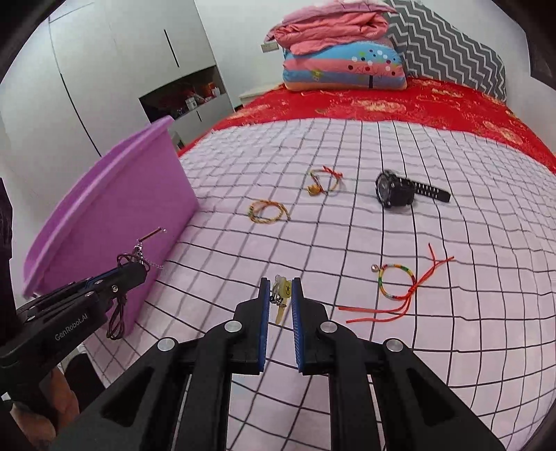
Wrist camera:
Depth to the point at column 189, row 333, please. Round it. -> 23 cm.
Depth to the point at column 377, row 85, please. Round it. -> 75 cm.
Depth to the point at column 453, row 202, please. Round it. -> 27 cm.
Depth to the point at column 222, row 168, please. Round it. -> 48 cm.
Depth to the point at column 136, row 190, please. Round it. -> 25 cm.
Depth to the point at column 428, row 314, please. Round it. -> 18 cm.
